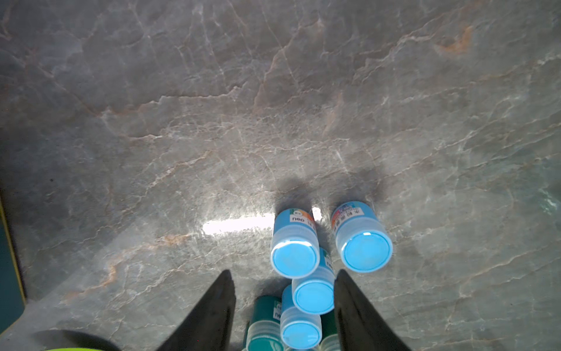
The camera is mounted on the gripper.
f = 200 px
Input: If we only count the gripper's forward direction, how far is the light-blue plastic paint jar at pixel [363, 242] from the fingertips (centimetres)?
Output: 3.1 cm
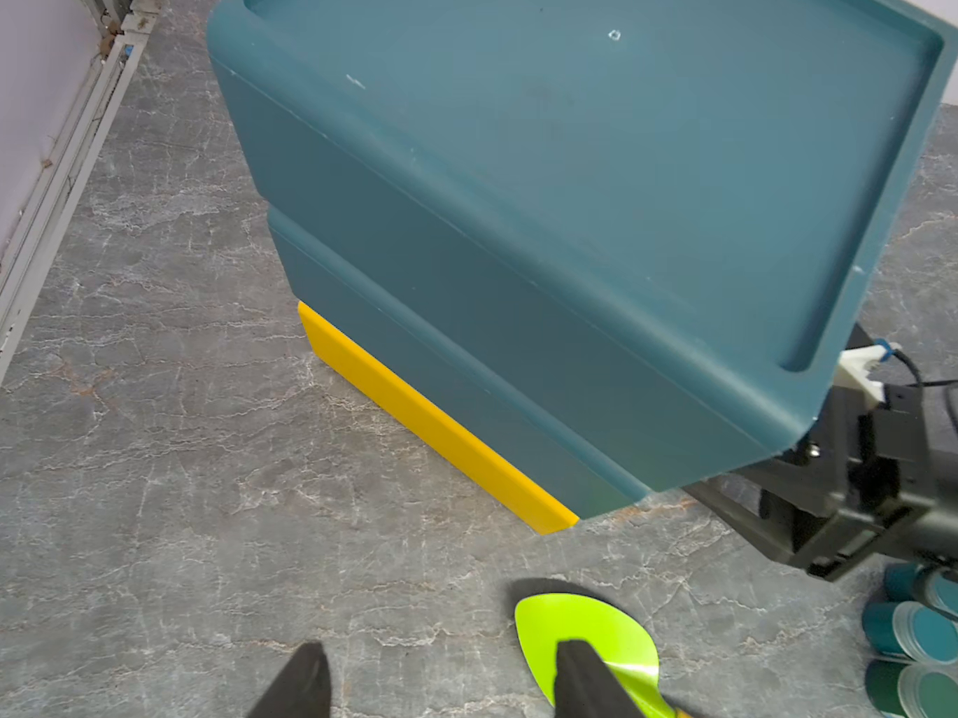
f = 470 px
Input: If we only count the gripper's forward direction, how far is the green paint can at pixel [914, 694] from the fingertips (centimetres)?
Output: 11.4 cm
